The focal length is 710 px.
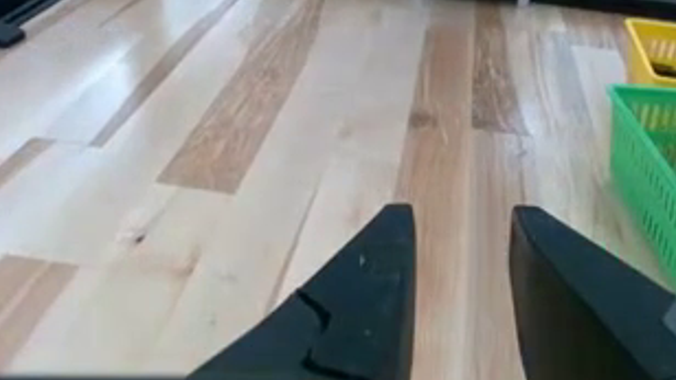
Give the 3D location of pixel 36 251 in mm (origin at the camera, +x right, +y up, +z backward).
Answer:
(-144, -28, -361)

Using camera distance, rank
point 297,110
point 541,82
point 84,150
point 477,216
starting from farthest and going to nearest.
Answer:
point 541,82
point 297,110
point 84,150
point 477,216

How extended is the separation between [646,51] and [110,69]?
15.94 inches

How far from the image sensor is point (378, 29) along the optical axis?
0.622 meters

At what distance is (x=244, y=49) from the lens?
57.2cm

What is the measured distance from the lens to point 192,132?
46.0 cm

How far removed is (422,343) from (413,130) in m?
0.190

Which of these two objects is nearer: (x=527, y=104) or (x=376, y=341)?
(x=376, y=341)

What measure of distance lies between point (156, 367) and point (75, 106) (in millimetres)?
234

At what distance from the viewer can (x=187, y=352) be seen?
314 millimetres

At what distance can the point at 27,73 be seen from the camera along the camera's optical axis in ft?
1.677

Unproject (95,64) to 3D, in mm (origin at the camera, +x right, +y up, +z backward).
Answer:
(-177, 92, -531)

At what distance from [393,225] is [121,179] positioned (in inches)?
13.45

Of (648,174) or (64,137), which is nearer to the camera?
(648,174)

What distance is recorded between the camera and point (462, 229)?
394 mm

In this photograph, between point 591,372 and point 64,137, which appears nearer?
point 591,372

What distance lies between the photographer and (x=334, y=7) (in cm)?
66.1

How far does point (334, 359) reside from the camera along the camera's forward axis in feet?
0.209

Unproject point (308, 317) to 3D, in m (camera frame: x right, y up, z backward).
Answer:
(-0.003, -0.012, -0.072)

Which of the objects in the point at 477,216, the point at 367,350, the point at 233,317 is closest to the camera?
the point at 367,350

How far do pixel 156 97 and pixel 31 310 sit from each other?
0.203 meters

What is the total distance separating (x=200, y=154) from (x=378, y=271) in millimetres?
368

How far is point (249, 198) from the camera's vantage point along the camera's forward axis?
406 millimetres
